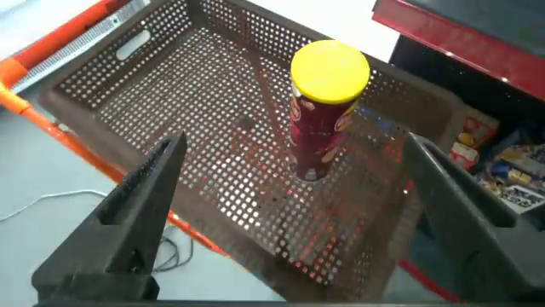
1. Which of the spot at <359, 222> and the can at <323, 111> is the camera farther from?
The spot at <359, 222>
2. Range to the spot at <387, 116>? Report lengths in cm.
48.0cm
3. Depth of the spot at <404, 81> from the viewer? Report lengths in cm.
43.1cm
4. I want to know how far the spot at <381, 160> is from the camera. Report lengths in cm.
45.3cm
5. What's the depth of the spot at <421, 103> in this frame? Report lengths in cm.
43.7cm
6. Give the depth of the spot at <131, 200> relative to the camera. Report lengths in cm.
8.9cm
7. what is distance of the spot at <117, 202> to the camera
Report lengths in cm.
8.6cm
